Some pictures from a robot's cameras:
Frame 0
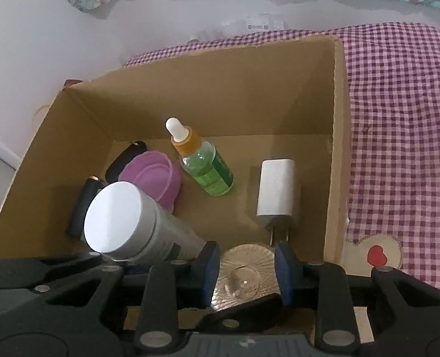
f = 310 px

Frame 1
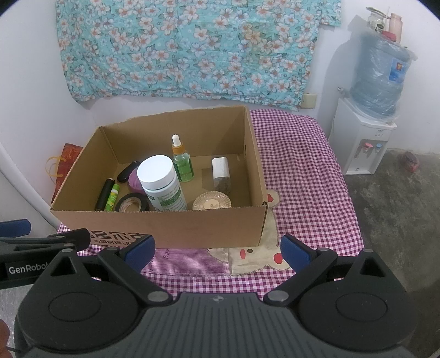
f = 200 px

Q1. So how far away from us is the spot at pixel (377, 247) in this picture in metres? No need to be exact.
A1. around 0.67m

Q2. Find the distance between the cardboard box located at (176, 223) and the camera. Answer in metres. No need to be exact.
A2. around 0.23m

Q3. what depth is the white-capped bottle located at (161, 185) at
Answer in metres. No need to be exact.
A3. around 0.25m

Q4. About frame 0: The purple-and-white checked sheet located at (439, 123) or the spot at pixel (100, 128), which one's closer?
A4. the purple-and-white checked sheet located at (439, 123)

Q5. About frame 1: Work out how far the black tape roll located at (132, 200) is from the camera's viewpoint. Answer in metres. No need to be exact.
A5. around 0.34m

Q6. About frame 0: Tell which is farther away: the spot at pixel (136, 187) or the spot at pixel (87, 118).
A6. the spot at pixel (87, 118)

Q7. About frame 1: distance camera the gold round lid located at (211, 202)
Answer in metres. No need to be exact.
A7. around 0.29m

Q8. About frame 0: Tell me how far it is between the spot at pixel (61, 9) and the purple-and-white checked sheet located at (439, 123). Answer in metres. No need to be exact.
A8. around 1.04m

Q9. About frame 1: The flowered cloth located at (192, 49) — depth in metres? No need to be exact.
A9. around 0.71m

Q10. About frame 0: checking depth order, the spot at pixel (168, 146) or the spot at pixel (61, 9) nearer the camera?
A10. the spot at pixel (168, 146)

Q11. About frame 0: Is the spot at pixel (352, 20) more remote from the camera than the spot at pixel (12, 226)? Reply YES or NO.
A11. YES

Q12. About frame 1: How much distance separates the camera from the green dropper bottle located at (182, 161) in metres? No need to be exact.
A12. around 0.33m

